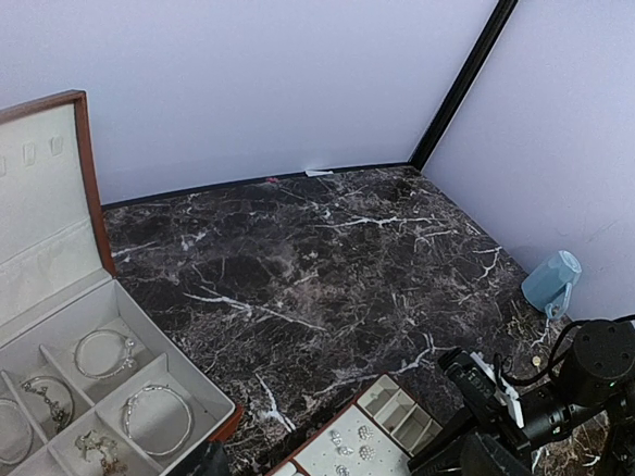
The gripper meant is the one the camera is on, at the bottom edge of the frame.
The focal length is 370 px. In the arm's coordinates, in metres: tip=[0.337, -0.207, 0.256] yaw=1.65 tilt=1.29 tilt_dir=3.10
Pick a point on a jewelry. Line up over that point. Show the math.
Jewelry: at (128, 363)
Spot straight below the gripper: below the picture
Offset right in the picture ≈ -0.126 m
Offset up in the picture ≈ 0.131 m
Picture right, in the arm's axes = (cos(yaw), sin(yaw)) = (cos(1.65), sin(1.65)) = (-0.079, 0.997)
Picture up, in the arm's axes = (-sin(yaw), cos(yaw)) = (-0.997, -0.079)
Move = offset right × picture right + offset up × picture up = -0.126 × (-0.079, 0.997) + 0.131 × (-0.997, -0.079) = (-0.121, -0.136) m
Goal = tip + move = (0.337, -0.207) + (-0.121, -0.136) = (0.216, -0.343) m
Length of the move = √((-0.121)² + (-0.136)²) = 0.182 m
Lined up before the move (within 0.02 m)? 0.182 ≥ 0.02, so no
